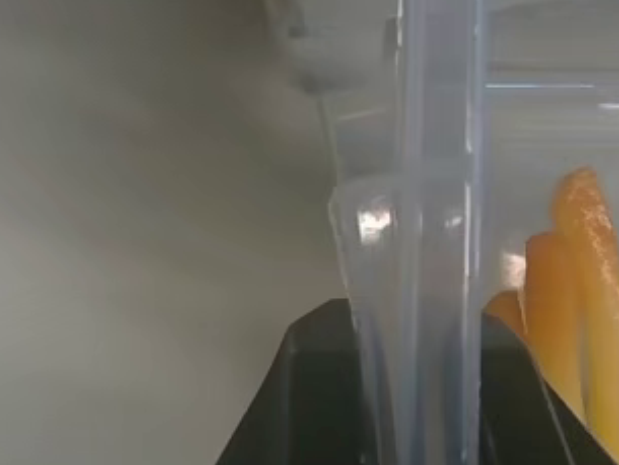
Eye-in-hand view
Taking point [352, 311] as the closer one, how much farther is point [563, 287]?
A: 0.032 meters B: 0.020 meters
A
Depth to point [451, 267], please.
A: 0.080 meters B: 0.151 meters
A
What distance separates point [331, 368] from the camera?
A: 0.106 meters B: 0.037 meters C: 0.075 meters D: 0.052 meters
C
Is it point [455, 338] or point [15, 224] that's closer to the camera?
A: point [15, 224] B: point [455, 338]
B
